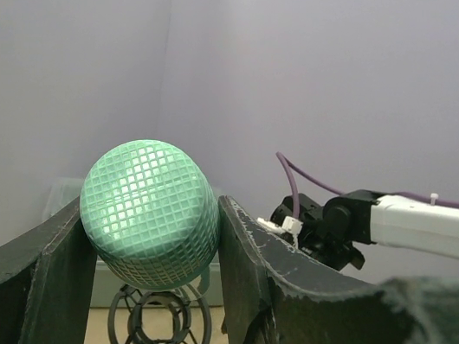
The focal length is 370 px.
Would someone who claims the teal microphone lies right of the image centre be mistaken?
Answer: yes
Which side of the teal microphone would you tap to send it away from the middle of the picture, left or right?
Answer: right
